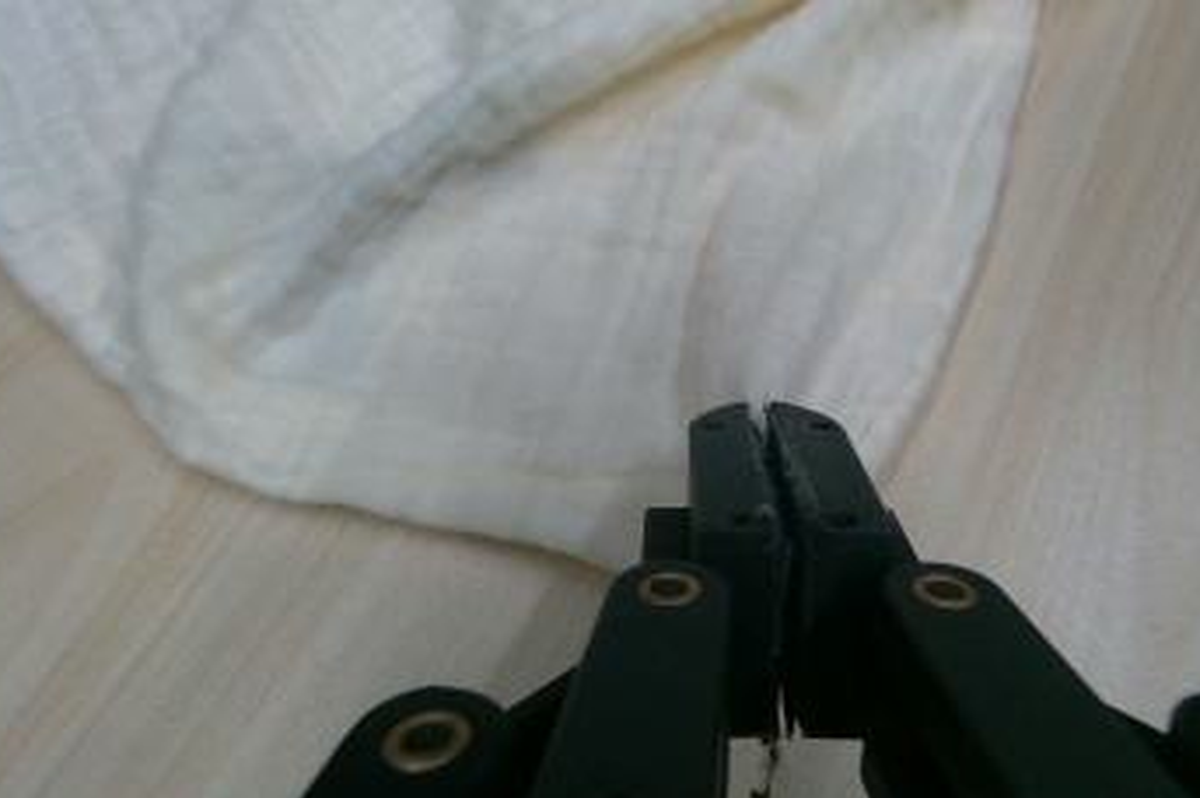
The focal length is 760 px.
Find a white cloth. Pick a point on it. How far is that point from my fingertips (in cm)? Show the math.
Where the fingertips would meet: pixel (761, 463), depth ≈ 11.2 cm
White cloth: pixel (432, 236), depth ≈ 14.7 cm
Ahead = object depth - fingertip depth = 14.7 - 11.2 = 3.5 cm
Right of the fingertips ≈ -6.1 cm
Down from the fingertips ≈ -4.2 cm
Straight-line distance = sqrt(ahead^2 + right^2 + down^2) = sqrt(3.5^2 + (-6.1)^2 + (-4.2)^2) = 8.2 cm
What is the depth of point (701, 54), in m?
0.165
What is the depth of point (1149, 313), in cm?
14.4
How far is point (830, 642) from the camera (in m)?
0.078
